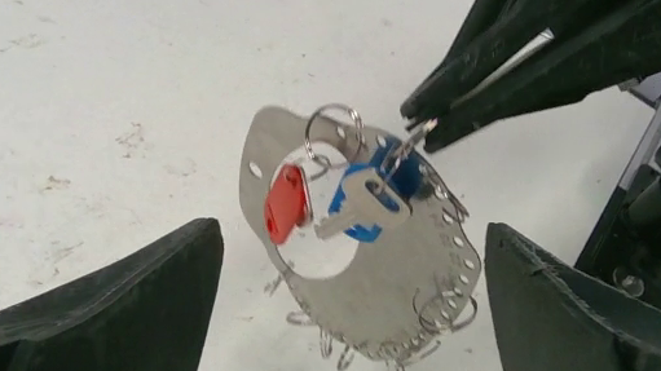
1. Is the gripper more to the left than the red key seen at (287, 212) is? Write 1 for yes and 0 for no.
0
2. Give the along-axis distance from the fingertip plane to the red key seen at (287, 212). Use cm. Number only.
2.9
